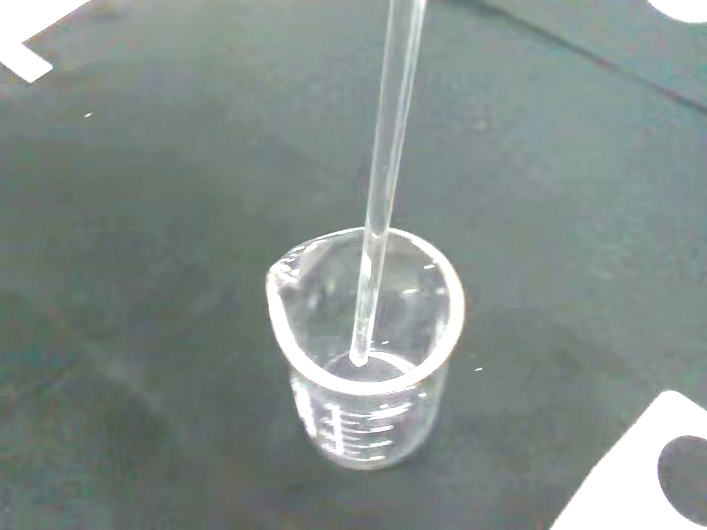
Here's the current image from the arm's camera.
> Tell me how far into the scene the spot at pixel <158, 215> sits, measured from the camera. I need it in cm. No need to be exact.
39 cm
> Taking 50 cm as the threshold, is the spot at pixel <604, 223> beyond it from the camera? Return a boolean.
false
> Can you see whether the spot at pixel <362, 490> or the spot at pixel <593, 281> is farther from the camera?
the spot at pixel <593, 281>
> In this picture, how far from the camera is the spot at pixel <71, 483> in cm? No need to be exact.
30 cm
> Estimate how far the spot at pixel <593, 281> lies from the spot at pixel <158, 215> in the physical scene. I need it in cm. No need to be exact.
24 cm
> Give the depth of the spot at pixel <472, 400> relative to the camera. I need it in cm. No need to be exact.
32 cm
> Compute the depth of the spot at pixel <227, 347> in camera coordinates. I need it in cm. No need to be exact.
34 cm
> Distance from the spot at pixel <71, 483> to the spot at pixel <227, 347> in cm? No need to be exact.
9 cm
